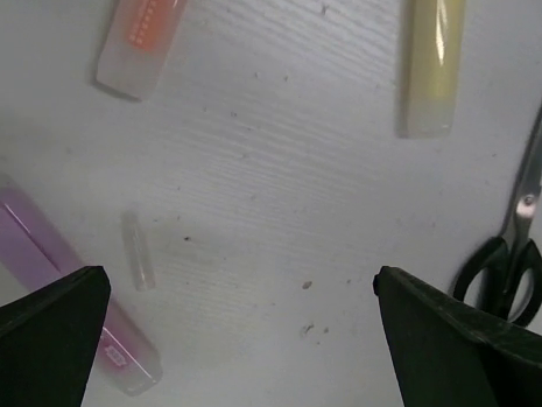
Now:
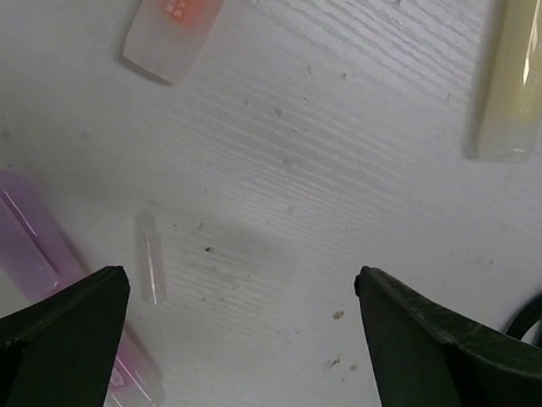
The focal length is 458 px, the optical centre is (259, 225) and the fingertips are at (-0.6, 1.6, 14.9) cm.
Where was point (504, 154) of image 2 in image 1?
[429, 131]
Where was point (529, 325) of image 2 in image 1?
[474, 276]
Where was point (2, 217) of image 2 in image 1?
[7, 227]
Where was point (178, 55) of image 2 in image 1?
[144, 75]
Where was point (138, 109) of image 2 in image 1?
[113, 123]
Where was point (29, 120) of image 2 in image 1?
[22, 143]
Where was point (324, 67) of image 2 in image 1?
[268, 72]
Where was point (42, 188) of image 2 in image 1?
[38, 199]
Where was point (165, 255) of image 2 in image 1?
[150, 247]
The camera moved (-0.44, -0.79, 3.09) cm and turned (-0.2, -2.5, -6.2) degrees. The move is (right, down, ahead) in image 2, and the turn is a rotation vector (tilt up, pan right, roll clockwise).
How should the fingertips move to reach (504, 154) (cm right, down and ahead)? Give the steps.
Match in image 1: (429, 131)
Lens distortion: small
Without the rotation = (429, 131) rotated by (0.2, 2.5, 6.2) degrees = (462, 148)
Parallax in x = 462 - 504 = -42 px
Pixels from centre = 462 - 259 = 203 px
Depth = (focal length · move right - pixels from centre · move ahead) / parallax = (458 · (-0.44) - 203 · 3.09) / (-42) = (-201.52 - 627.27) / (-42) = -828.79 / (-42) = 19.7 cm
Right of the camera = (x - centre x) · depth / focal length = (504 - 259) · 19.7 / 458 = 10.5 cm
Down from the camera = (y - centre y) · depth / focal length = (154 - 225) · 19.7 / 458 = -3.1 cm
From the fingertips = (right, down, depth) - fingertips = (10.5, -3.1, 19.7) - (-0.6, 1.6, 14.9) = (11.1, -4.7, 4.8) cm
Would the fingertips close on that exact spot? no
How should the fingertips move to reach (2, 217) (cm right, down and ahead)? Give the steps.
Match in image 1: (7, 227)
Lens distortion: small
Without the rotation = (7, 227) rotated by (0.2, 2.5, 6.2) degrees = (34, 200)
Parallax in x = 34 - 2 = 32 px
Pixels from centre = 34 - 259 = -225 px
Depth = (focal length · move right - pixels from centre · move ahead) / parallax = (458 · (-0.44) - (-225) · 3.09) / 32 = (-201.52 - (-695.25)) / 32 = 493.73 / 32 = 15.4 cm
Right of the camera = (x - centre x) · depth / focal length = (2 - 259) · 15.4 / 458 = -8.6 cm
Down from the camera = (y - centre y) · depth / focal length = (217 - 225) · 15.4 / 458 = -0.3 cm
From the fingertips = (right, down, depth) - fingertips = (-8.6, -0.3, 15.4) - (-0.6, 1.6, 14.9) = (-8.0, -1.9, 0.5) cm
Would the fingertips close on that exact spot? no
